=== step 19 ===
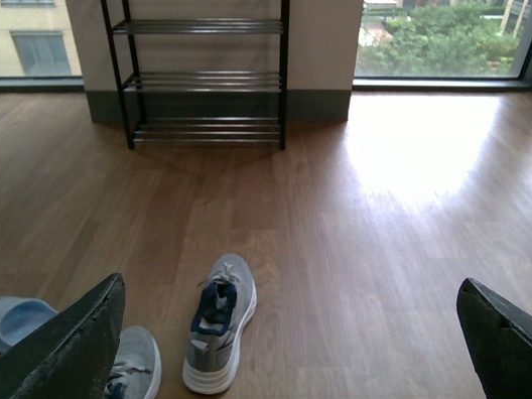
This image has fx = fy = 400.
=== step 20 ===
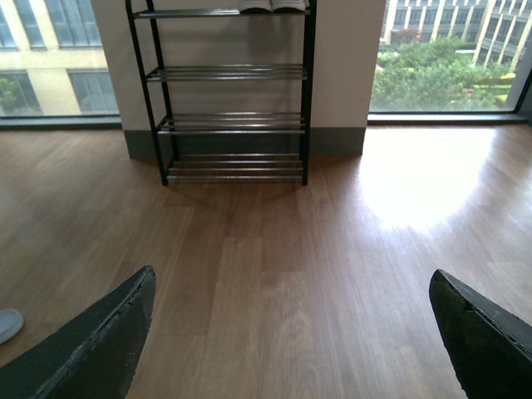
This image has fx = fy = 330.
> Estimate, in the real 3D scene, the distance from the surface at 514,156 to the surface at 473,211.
Around 0.6 m
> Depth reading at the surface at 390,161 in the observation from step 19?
Around 1.2 m
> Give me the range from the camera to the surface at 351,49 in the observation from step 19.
Around 1.3 m
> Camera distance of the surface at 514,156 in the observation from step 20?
Around 1.4 m
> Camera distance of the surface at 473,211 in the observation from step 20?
Around 1.0 m
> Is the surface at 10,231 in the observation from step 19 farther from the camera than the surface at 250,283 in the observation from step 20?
Yes
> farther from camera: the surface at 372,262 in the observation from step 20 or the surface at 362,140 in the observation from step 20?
The surface at 362,140 in the observation from step 20
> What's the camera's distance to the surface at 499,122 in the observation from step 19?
Around 1.5 m
